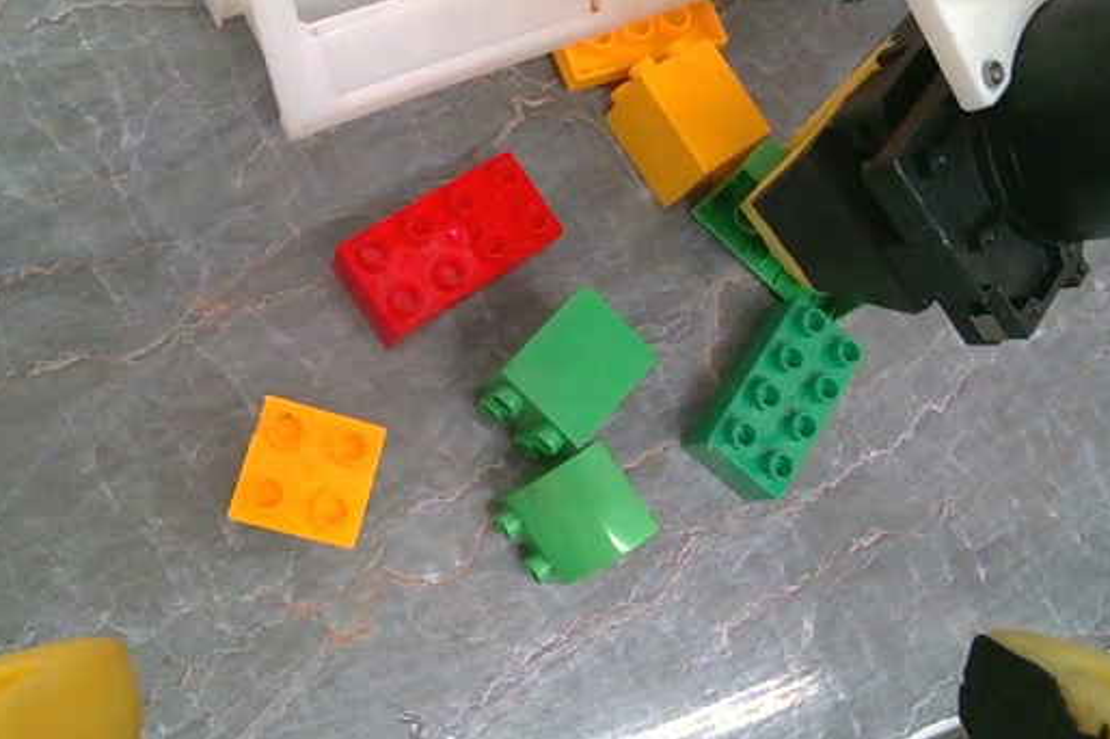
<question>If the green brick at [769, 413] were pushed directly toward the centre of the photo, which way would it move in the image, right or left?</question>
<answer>left</answer>
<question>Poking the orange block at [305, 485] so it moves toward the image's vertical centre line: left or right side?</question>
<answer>left</answer>
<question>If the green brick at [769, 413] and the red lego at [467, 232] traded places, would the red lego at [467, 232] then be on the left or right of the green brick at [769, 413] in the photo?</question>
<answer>right</answer>
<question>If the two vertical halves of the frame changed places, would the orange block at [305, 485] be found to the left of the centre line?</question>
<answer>no</answer>
